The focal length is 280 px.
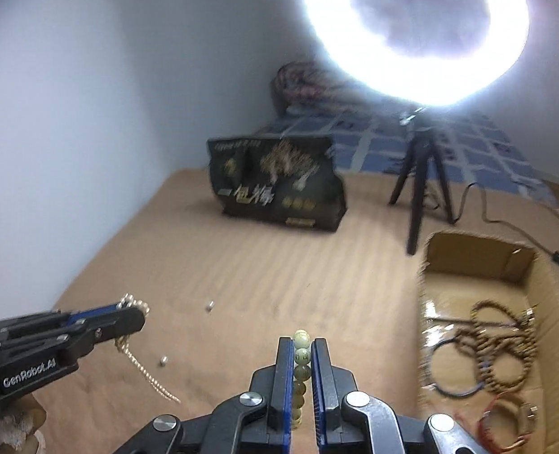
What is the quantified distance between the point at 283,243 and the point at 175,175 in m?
0.45

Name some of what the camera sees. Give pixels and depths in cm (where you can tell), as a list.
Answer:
- tripod (422, 180): 33.9 cm
- black printed bag (281, 189): 43.7 cm
- pale green bead bracelet (301, 357)
- strand (147, 372)

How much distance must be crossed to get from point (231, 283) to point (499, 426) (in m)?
0.37

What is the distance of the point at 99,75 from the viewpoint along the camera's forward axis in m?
0.46

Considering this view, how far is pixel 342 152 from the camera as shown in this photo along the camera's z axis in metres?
0.72

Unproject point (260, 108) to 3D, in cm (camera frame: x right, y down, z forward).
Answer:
(-8.4, -50.0, 108.6)

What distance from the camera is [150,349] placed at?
0.30 m

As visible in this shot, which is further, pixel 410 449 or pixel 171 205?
pixel 171 205

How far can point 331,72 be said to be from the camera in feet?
3.23

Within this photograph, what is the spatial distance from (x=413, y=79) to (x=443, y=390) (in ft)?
1.15

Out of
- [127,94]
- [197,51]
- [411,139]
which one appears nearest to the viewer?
[411,139]

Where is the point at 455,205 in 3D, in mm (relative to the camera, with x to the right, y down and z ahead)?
(324, -52, 439)

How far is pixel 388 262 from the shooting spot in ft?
1.16

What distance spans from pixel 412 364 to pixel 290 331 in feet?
0.46

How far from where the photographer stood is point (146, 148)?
63.1 cm

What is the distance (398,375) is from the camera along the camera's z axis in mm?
224

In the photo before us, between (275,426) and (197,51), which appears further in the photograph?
(197,51)

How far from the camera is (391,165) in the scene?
630 mm
